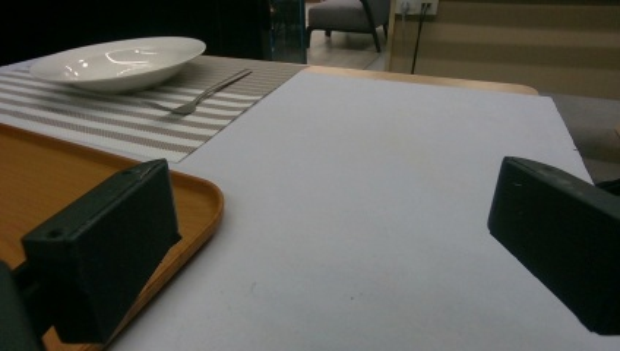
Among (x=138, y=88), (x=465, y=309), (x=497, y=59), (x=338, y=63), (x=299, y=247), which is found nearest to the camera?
(x=465, y=309)

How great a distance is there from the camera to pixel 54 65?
0.416 m

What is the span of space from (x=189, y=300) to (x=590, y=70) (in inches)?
65.84

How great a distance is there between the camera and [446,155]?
260 mm

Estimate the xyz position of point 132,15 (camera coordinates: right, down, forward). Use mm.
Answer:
(-596, -538, 1062)

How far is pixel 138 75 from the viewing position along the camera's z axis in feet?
1.183

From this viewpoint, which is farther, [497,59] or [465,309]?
[497,59]

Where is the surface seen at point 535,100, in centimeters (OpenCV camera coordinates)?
(25.2, -8.3, 35.1)

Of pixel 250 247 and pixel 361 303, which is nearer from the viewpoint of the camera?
pixel 361 303

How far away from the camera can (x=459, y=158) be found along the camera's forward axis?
0.255 metres

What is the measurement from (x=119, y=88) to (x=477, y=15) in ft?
4.605

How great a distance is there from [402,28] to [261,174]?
1.399 m

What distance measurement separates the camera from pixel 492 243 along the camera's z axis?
7.10 inches

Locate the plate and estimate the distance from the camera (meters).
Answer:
[117,62], 0.481 meters

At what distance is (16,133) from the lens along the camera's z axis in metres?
0.296

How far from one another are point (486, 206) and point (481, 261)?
0.163 ft

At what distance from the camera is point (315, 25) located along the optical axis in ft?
9.787

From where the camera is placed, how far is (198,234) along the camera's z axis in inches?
6.92
